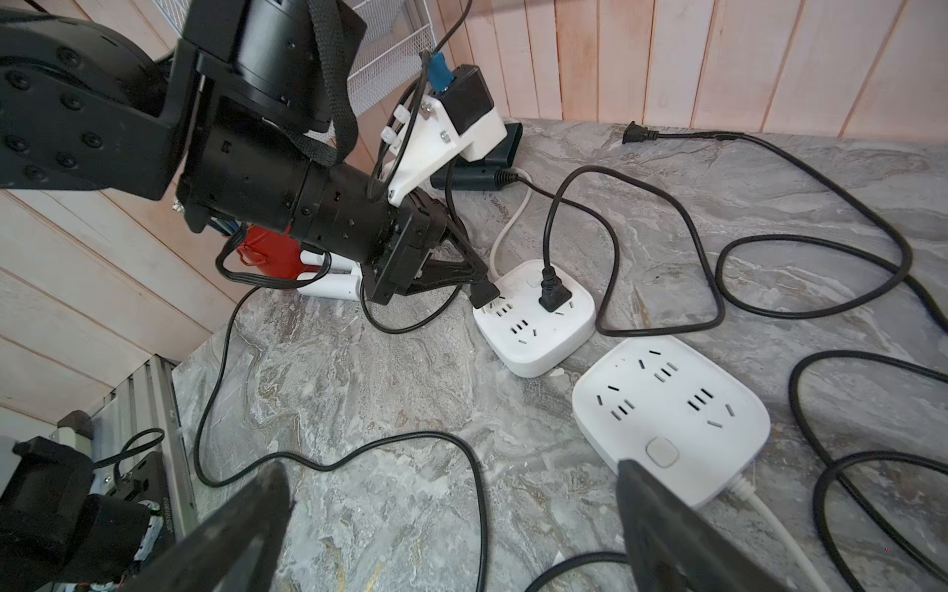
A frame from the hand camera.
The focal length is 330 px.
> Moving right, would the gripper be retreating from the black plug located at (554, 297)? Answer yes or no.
No.
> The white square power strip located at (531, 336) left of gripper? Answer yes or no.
No.
